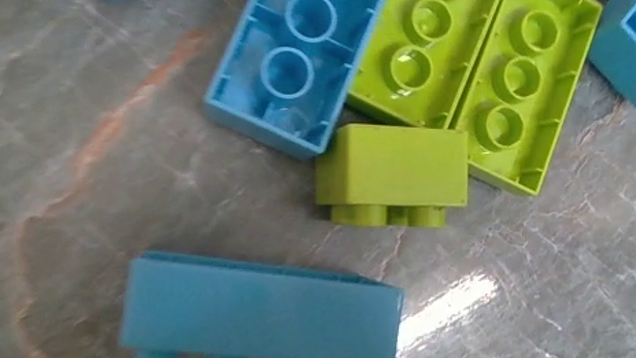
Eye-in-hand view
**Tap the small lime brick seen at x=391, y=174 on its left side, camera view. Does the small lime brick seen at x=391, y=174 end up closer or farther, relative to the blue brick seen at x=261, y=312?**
farther

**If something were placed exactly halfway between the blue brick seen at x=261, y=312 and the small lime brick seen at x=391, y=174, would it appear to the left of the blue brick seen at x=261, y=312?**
no

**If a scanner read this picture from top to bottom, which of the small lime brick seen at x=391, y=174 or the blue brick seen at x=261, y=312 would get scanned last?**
the blue brick

